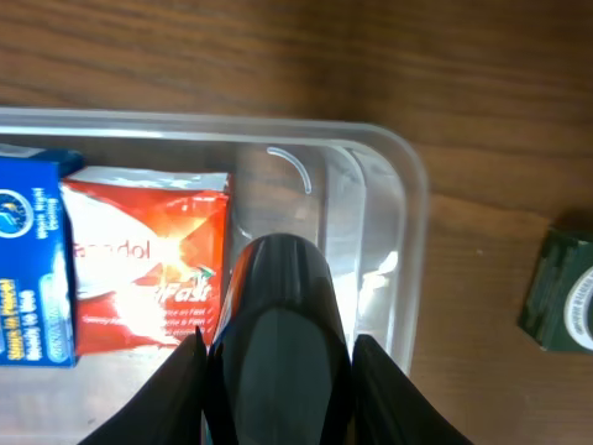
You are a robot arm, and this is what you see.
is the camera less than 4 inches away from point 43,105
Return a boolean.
false
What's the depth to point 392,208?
Roughly 21.4 centimeters.
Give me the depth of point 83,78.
Close to 18.0 centimeters.
